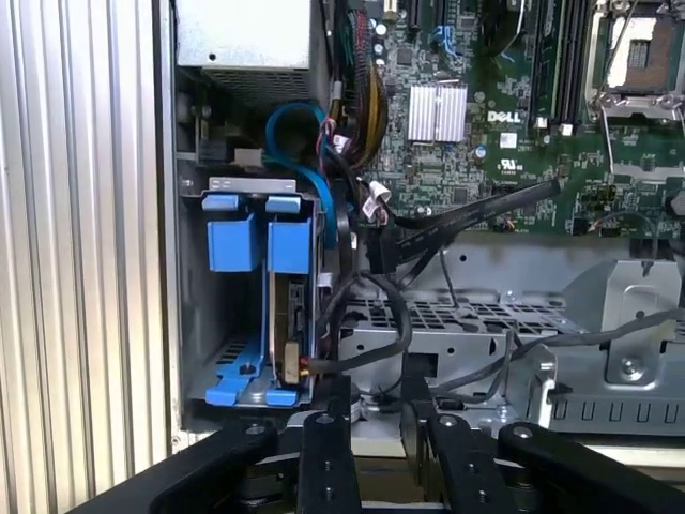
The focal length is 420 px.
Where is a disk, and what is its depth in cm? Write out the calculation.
Pixel: (287, 343)
Edge pixels: (286, 382), (288, 275)
Size in the image = sqrt((288 - 286)^2 + (382 - 275)^2) = 107 px
Real size: about 5.7 cm
Depth = focal length * real size / size in the image = 420 * 5.7 / 107 = 22.4 cm
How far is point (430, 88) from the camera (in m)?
0.326
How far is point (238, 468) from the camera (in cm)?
10.0
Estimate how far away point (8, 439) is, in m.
0.401
